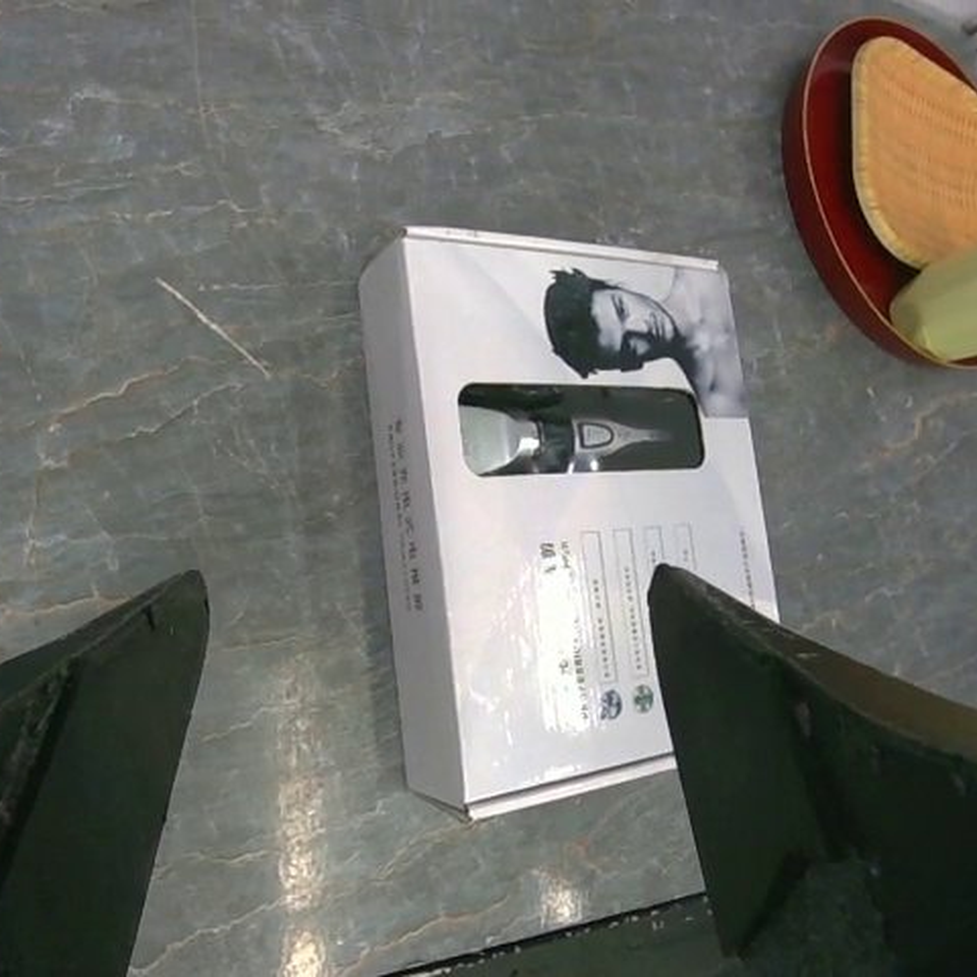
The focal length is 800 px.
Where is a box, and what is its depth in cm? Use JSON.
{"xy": [558, 520], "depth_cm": 38.5}
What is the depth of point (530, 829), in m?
0.423
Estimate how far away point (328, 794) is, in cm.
37.8
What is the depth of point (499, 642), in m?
0.361
